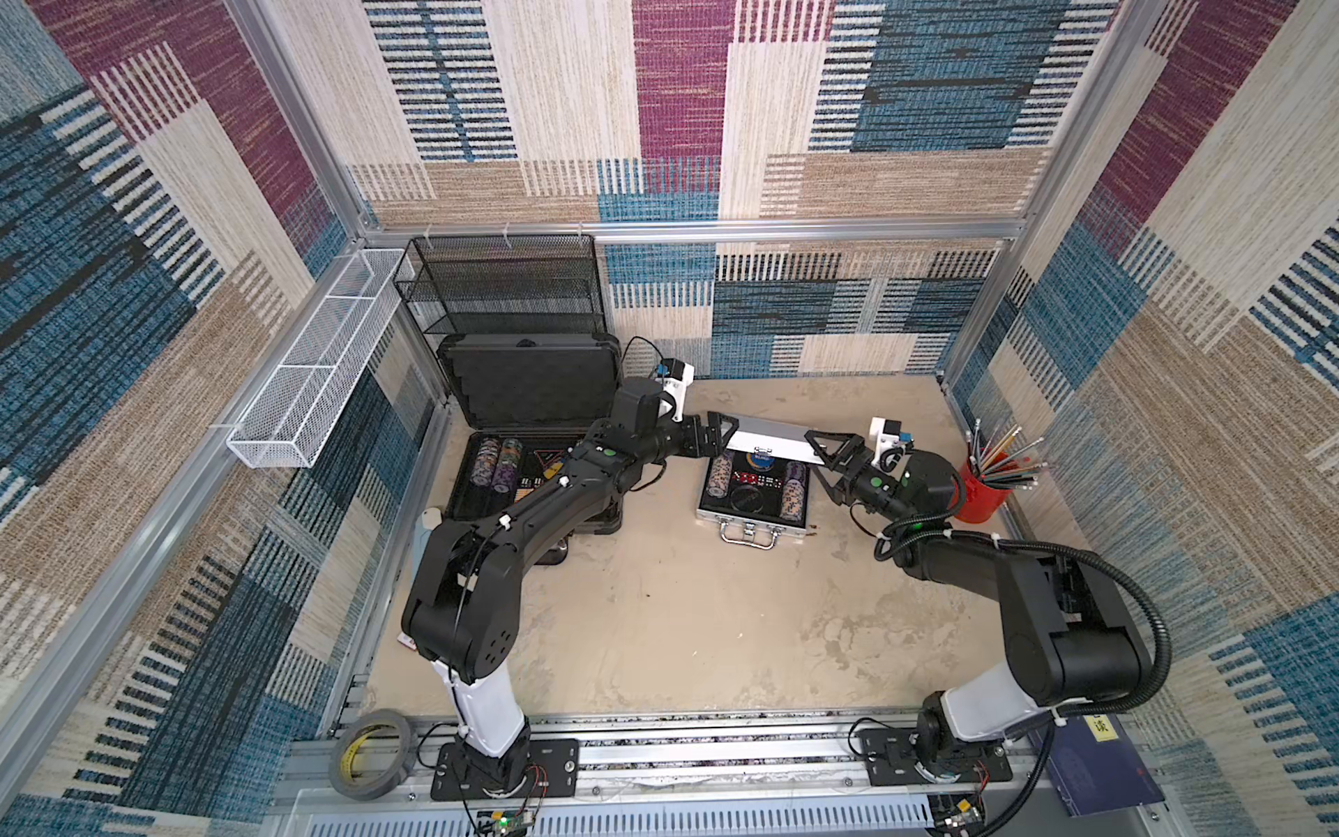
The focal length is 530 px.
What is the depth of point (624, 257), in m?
1.022
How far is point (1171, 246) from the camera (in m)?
0.695
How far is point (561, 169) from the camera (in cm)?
88.2
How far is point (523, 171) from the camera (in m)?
0.883
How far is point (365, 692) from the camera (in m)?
0.826
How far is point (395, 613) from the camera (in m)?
0.910
